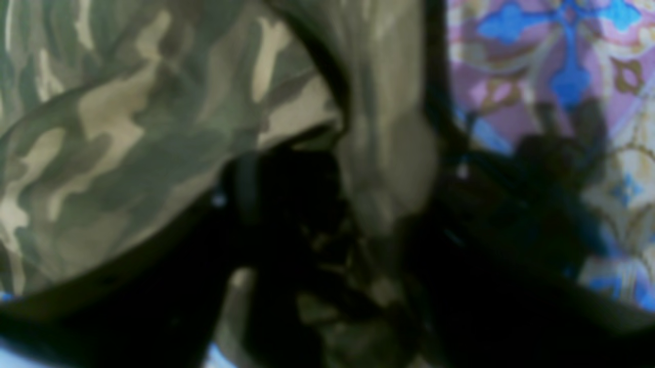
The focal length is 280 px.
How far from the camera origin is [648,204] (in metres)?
0.08

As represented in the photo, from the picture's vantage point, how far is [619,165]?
8.1 cm

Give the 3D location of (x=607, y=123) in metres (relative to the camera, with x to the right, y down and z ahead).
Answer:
(0.080, -0.017, 0.079)

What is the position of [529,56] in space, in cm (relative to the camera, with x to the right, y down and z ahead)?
(5.9, -3.7, 8.1)

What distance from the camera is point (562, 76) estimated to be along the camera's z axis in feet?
0.26

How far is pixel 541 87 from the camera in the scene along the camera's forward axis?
0.08 m

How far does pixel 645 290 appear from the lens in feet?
0.25

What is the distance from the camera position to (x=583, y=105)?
80mm

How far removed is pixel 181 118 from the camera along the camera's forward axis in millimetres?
111

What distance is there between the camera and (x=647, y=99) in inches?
2.95

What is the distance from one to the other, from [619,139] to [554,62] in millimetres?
29

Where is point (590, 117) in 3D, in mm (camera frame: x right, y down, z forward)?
(76, -19, 80)

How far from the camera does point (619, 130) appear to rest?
0.258 feet
